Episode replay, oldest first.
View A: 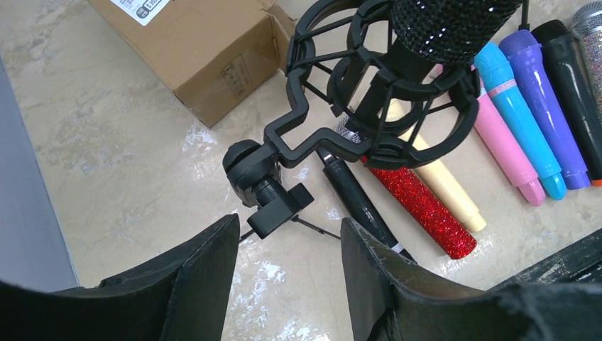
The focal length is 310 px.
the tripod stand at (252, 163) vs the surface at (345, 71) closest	The tripod stand at (252, 163)
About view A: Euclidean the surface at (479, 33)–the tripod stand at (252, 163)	9.0 centimeters
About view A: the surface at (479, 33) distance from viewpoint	10.2 centimeters
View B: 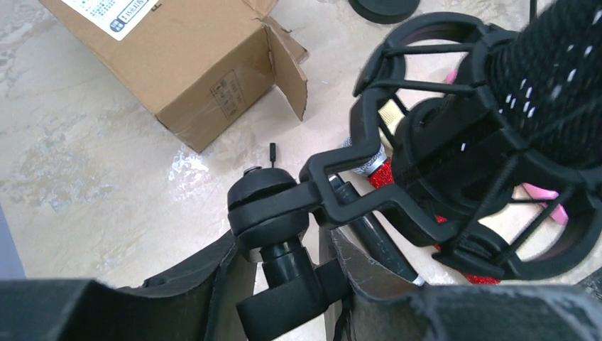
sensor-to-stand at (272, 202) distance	9.9 centimeters
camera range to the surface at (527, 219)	38.6 centimeters
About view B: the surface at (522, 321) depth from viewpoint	3.1 centimeters
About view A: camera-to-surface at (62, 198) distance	41.1 centimeters
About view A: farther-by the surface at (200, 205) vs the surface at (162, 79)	10.4 centimeters
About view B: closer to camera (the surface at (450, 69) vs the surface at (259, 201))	The surface at (259, 201)
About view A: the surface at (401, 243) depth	41.3 centimeters
